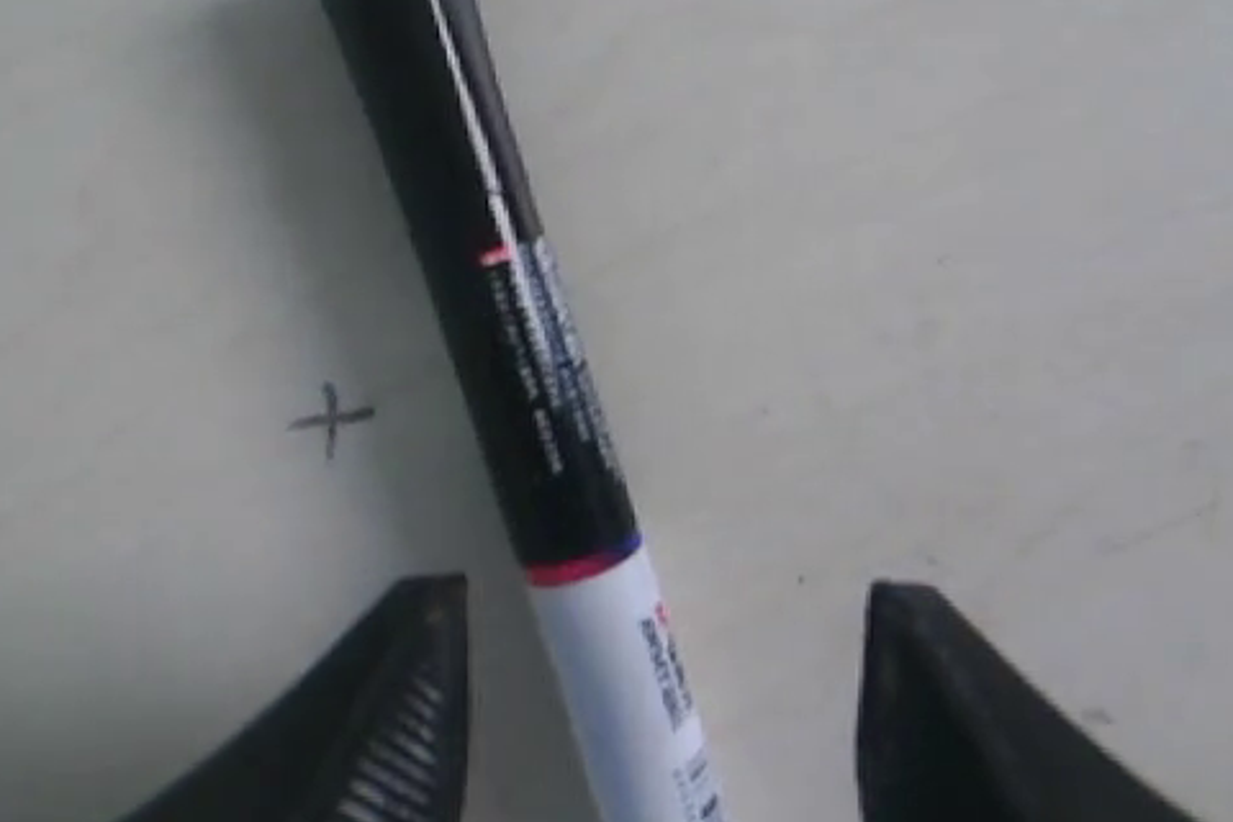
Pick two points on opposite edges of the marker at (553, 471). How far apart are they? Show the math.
Real size ≈ 1.4 cm
Endpoints: (496, 491), (613, 452)
Size in the image = √((613 − 496)² + (491 − 452)²) = 123 px
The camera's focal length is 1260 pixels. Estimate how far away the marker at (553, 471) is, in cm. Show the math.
Distance from the camera = focal length × real size ÷ size in the image = 1260 × 1.4 ÷ 123 = 14.3 cm
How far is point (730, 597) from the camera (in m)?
0.157
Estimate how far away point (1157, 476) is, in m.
0.158
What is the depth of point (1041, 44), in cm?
15.0
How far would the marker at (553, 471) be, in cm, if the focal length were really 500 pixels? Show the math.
Distance from the camera = focal length × real size ÷ size in the image = 500 × 1.4 ÷ 123 = 5.7 cm
